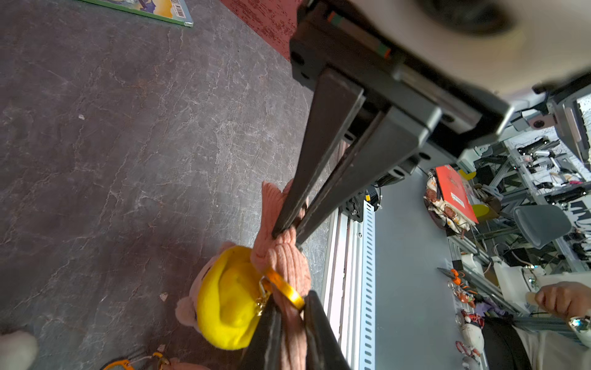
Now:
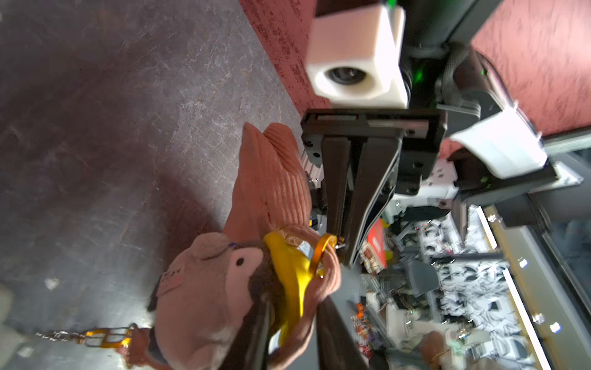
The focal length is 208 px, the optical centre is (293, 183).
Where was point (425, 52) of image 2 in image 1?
out of view
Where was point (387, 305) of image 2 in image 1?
[493, 265]
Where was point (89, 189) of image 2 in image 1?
[168, 220]
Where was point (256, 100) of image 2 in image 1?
[280, 98]
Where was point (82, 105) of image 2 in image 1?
[147, 158]
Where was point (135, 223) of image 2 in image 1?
[208, 238]
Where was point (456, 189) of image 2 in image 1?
[542, 94]
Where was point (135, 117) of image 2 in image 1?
[184, 153]
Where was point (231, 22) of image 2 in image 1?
[237, 39]
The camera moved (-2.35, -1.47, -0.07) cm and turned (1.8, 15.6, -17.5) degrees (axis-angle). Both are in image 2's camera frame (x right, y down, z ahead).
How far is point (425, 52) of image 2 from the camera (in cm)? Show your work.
Match in image 1: out of view, so can't triangulate
Depth by eye ≈ 16.4 cm
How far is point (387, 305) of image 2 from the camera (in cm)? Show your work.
Match in image 1: (493, 265)
Lens distortion: small, but non-square pixels can throw off triangulation
Depth by eye ≈ 95.0 cm
